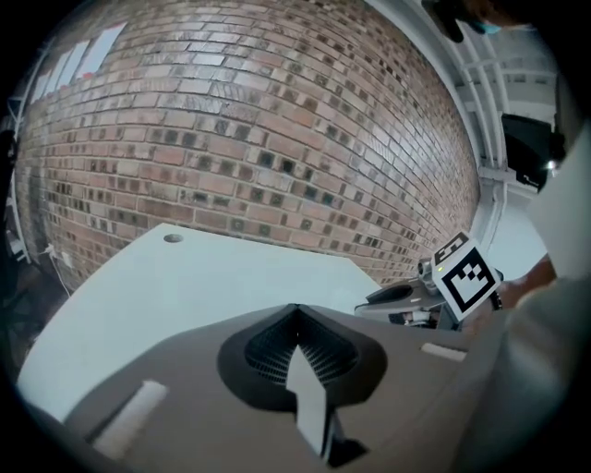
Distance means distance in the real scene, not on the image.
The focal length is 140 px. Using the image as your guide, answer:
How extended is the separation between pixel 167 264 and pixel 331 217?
1.814ft

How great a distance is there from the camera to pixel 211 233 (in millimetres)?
443

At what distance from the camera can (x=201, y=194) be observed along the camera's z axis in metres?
0.396

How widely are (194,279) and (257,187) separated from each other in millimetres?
331

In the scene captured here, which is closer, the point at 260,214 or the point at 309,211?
the point at 260,214

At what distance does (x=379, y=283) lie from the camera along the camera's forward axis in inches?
34.17

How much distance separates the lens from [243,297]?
0.810 feet

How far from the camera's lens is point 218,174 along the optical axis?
39.0 centimetres

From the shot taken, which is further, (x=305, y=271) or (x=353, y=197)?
(x=353, y=197)

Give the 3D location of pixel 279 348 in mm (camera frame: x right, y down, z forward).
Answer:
(-10, 72, 74)

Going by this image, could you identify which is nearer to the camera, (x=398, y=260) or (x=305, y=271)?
(x=305, y=271)

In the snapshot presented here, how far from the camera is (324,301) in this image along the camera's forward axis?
313 mm

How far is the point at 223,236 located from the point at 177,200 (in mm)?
199

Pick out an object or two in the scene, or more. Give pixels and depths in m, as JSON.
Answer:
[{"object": "brick wall", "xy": [259, 149], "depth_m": 0.396}]

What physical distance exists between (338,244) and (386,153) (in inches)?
19.08

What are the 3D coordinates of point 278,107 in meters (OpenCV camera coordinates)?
(-0.054, -0.418, 0.356)

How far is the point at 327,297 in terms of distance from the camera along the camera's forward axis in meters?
0.329

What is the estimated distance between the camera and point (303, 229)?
0.548m
